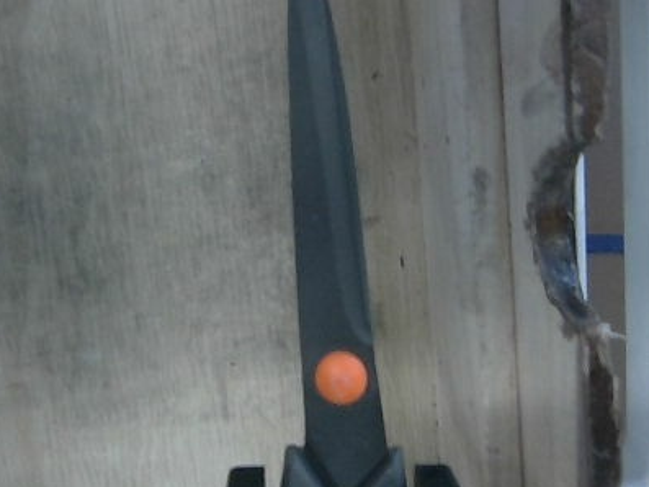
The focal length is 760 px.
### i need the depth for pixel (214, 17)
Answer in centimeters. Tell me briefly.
From the lens, pixel (214, 17) is about 20.7 centimeters away.

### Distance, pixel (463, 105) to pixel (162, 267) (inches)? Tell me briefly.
The direct distance between pixel (463, 105) and pixel (162, 267) works out to 3.7 inches.

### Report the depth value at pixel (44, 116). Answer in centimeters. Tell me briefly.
Measured from the camera, pixel (44, 116) is 20.1 centimeters away.

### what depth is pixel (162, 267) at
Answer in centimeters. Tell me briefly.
In this image, the depth of pixel (162, 267) is roughly 21.3 centimeters.

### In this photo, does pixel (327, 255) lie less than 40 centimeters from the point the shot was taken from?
yes

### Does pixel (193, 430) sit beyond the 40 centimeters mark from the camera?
no

